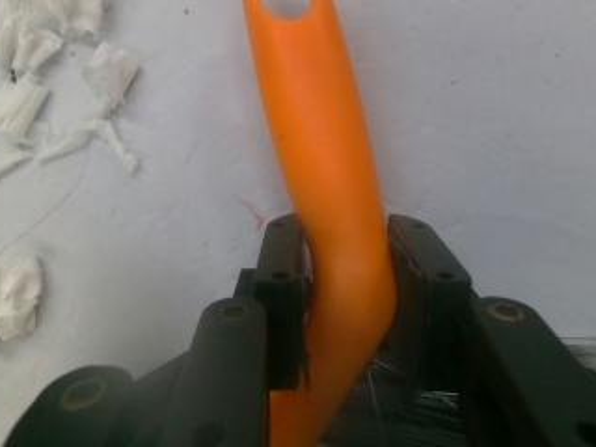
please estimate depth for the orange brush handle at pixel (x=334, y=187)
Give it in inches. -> That's 3.2 in.
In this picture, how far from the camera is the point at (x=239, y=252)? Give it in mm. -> It's roughly 118 mm from the lens.
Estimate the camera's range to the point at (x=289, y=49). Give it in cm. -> 8.6 cm, roughly.
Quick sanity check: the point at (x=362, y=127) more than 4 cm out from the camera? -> Yes
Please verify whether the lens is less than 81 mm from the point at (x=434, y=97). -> No
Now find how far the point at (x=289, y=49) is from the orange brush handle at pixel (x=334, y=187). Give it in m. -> About 0.032 m apart.
